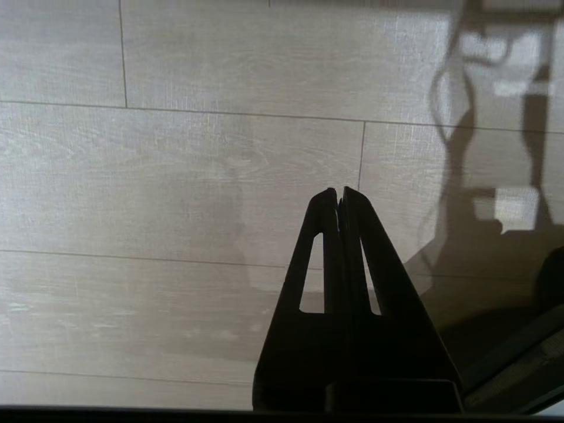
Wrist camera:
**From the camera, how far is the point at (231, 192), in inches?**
19.3

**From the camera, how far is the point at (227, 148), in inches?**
18.7

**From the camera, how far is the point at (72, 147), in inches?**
19.4

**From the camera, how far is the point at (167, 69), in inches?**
17.9

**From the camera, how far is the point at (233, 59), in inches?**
17.5

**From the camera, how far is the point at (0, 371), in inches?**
23.9

